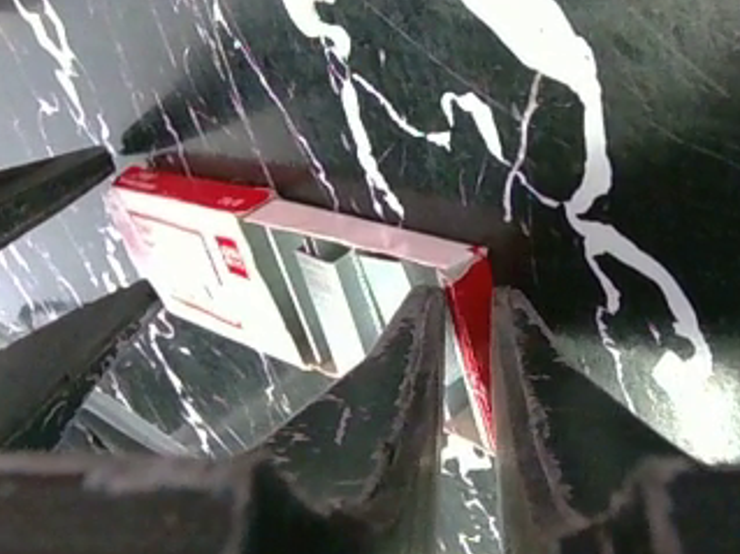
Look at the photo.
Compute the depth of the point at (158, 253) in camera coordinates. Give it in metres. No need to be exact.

0.23 metres.

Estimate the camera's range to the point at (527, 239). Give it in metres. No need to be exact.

0.14 metres.

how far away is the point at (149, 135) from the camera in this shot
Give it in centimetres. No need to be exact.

23 centimetres.

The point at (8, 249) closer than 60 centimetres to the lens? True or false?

True.

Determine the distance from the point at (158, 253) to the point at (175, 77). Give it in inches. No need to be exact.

2 inches.

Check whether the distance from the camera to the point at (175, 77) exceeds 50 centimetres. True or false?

False.

